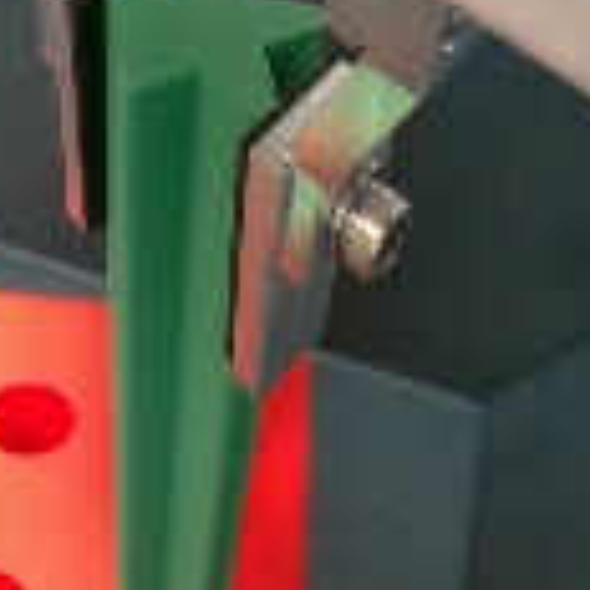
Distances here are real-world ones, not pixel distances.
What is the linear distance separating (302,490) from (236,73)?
0.603 ft

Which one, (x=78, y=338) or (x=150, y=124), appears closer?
(x=150, y=124)

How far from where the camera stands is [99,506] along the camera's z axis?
0.919 feet

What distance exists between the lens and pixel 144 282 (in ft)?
0.48

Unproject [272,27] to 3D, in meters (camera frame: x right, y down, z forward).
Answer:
(-0.004, -0.034, 0.140)

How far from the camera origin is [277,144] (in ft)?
0.37

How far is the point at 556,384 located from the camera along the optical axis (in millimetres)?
362

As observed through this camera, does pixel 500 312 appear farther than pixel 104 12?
Yes

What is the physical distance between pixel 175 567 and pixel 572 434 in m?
0.20

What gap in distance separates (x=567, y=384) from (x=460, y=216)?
70mm

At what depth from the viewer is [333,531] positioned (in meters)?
0.34

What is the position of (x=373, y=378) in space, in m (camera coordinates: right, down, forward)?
(0.037, 0.031, 0.390)

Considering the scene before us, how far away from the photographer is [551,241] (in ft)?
1.15

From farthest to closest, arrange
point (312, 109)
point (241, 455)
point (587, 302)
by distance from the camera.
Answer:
point (587, 302)
point (241, 455)
point (312, 109)

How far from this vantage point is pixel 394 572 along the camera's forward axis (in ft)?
1.11

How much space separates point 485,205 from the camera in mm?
349

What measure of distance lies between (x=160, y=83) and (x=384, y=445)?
26.4 cm

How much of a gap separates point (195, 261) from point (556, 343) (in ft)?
0.84

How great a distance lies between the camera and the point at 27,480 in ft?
0.93

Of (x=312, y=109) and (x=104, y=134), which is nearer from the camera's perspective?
(x=312, y=109)

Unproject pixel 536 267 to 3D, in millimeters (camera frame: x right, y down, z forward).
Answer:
(99, -8, 355)

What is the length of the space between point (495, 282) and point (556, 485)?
0.07 m

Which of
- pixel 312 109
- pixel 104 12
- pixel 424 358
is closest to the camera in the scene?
pixel 312 109
